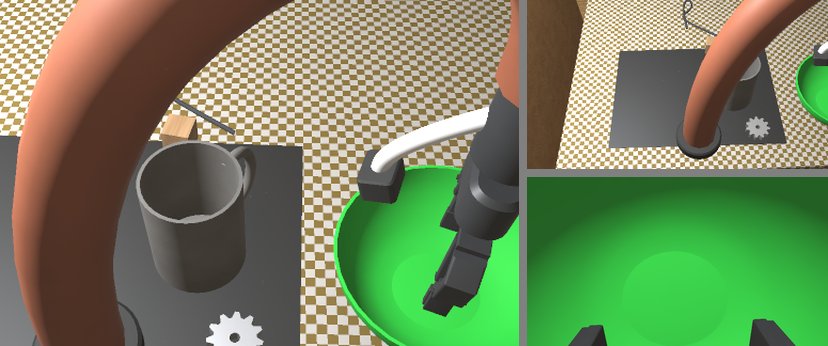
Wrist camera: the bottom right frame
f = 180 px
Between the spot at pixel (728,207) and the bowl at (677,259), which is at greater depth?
bowl at (677,259)
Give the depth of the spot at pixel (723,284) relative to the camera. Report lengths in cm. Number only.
12.5
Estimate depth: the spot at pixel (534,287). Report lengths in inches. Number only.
3.7
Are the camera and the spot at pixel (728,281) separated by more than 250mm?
No.
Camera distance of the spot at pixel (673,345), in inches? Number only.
5.5
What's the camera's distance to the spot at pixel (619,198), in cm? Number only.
8.8
